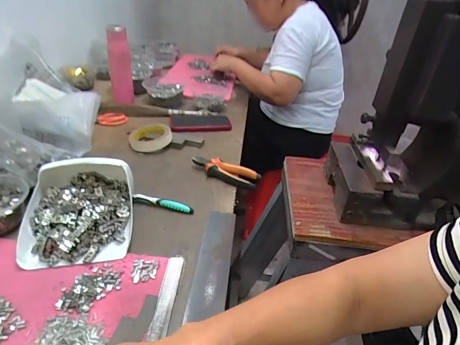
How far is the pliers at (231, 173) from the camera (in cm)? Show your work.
Edges: (191, 158), (257, 181)
Actual span parallel to the image plane ≈ 14.7 cm
Apparent span = √((257 − 191)² + (181 − 158)²) = 70 px
Focal length ≈ 310 px
Depth = focal length × actual span / apparent span = 310 × 14.7 / 70 = 65.1 cm
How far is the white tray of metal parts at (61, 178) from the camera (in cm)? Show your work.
Edges: (21, 222), (133, 221)
Actual span parallel to the image plane ≈ 17.4 cm
Apparent span = √((133 − 21)² + (222 − 221)²) = 112 px
Depth = focal length × actual span / apparent span = 310 × 17.4 / 112 = 48.2 cm
